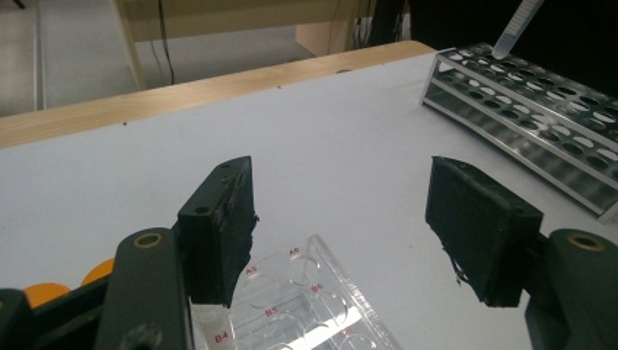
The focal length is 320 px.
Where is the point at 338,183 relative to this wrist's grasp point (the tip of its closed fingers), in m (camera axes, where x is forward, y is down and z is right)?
(0.204, 0.006, 0.020)

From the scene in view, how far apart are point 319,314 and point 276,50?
221.1 cm

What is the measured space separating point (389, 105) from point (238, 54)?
1.846 m

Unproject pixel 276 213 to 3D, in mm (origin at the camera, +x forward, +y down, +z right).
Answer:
(281, 34, -29)

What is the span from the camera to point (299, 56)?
2112mm

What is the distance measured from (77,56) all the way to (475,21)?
2172mm

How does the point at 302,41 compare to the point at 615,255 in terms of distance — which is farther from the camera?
the point at 302,41

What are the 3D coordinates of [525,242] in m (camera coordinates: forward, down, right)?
(0.070, 0.015, 0.048)

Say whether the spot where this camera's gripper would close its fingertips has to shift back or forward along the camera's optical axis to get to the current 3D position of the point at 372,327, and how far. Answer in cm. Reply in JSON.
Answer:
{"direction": "forward", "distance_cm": 3.4}

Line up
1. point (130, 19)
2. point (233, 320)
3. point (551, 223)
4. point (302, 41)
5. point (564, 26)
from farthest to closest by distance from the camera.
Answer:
1. point (302, 41)
2. point (130, 19)
3. point (564, 26)
4. point (551, 223)
5. point (233, 320)

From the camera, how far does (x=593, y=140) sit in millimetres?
318

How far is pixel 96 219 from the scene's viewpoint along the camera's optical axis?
0.259m

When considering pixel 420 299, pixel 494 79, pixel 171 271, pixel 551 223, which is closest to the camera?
pixel 171 271

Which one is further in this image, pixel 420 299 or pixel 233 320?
pixel 420 299

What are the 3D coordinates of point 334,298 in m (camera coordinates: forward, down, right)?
(0.155, 0.060, 0.013)

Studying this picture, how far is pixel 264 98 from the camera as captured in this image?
42.1cm

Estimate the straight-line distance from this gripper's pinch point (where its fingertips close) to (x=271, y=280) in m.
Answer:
0.076

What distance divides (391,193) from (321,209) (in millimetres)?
74

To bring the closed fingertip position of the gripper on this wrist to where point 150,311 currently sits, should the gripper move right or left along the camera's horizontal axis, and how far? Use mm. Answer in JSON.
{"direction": "left", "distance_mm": 35}

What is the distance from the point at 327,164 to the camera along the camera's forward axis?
1.098ft

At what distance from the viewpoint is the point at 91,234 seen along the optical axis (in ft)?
0.816

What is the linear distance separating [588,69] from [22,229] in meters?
1.213

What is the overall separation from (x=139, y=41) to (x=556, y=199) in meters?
1.517

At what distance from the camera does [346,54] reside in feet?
1.964

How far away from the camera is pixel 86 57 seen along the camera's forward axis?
1.909 meters

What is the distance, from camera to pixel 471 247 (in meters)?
0.082
